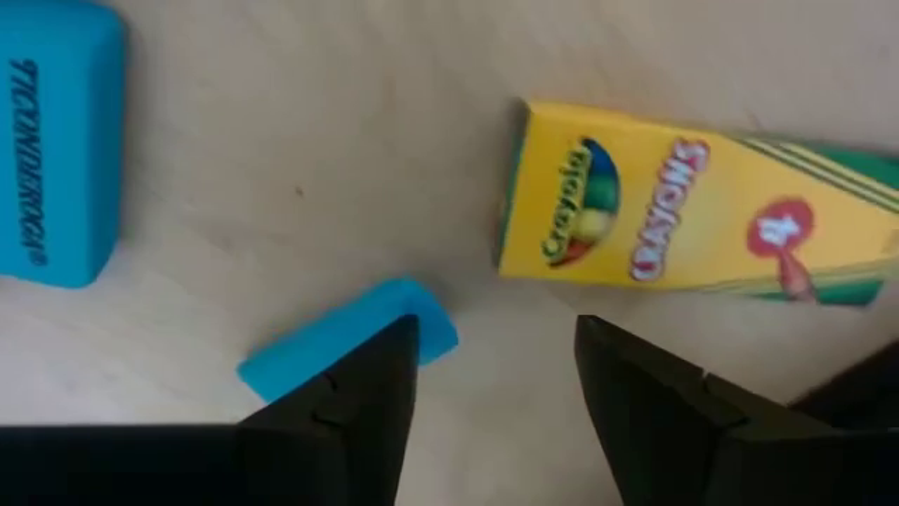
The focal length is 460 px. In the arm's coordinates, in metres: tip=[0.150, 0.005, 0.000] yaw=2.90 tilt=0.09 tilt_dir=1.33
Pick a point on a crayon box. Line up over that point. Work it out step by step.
Crayon box: pixel (690, 211)
Spot straight below the gripper: (492, 305)
Offset right in the image ≈ 0.041 m
Offset up in the image ≈ 0.030 m
Image right, in the arm's axes = (cos(yaw), sin(yaw)) = (cos(2.90), sin(2.90)) = (-0.971, 0.239)
Image up, in the arm's axes = (-sin(yaw), cos(yaw)) = (-0.239, -0.971)
Move = offset right · image right + offset up · image up = 0.041 · (-0.971, 0.239) + 0.030 · (-0.239, -0.971) = (-0.047, -0.019) m
Goal = tip + move = (0.150, 0.005) + (-0.047, -0.019) = (0.103, -0.014) m
Length of the move = √((-0.047)² + (-0.019)²) = 0.051 m
Lined up before moving (within 0.02 m)? 0.051 ≥ 0.02, so no
